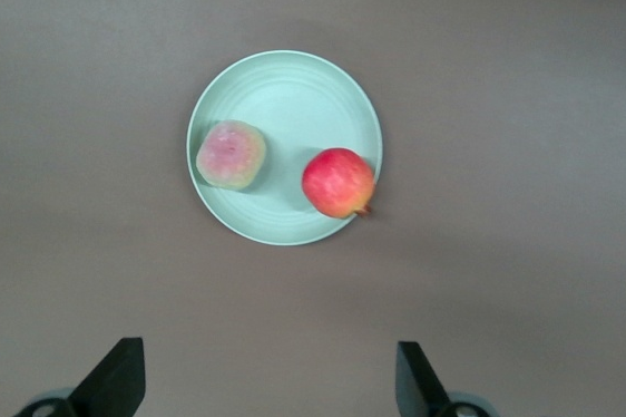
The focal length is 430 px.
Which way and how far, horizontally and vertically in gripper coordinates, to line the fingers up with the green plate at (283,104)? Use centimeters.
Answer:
0.8 centimeters to the left and 12.4 centimeters up
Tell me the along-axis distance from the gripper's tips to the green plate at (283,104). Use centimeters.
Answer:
36.5 centimeters
